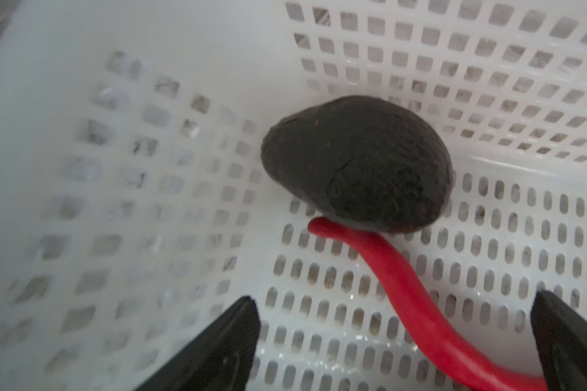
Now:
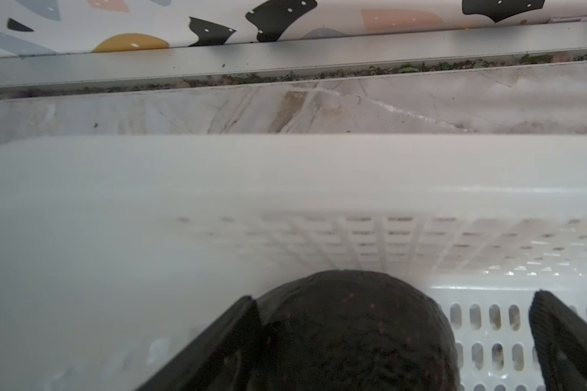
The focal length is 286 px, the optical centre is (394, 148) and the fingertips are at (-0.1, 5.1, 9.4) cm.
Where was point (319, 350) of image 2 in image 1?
[358, 130]
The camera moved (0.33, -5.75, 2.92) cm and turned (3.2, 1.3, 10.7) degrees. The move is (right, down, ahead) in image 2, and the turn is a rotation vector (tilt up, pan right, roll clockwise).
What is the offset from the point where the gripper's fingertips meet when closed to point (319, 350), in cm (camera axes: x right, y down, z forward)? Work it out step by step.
Same point in image 1: (358, 130)
Lens distortion: small
Without the rotation = (358, 130) rotated by (-3.2, -1.3, -10.7) degrees = (350, 153)
Disparity in y = 153 - 350 = -197 px
Pixels from centre = 153 - 148 = 5 px
Depth = (focal length * move down - pixels from centre * move ahead) / disparity = (286 * (-5.75) - 5 * 2.92) / (-197) = (-1644.5 - 14.6) / (-197) = -1659.1 / (-197) = 8.4 cm
Right of the camera: about -2.2 cm
Down from the camera: about 5.5 cm
From the fingertips = (right, down, depth) - fingertips = (-2.2, 5.5, 8.4) - (-0.1, 5.1, 9.4) = (-2.1, 0.4, -1.0) cm
Between the fingers? maybe
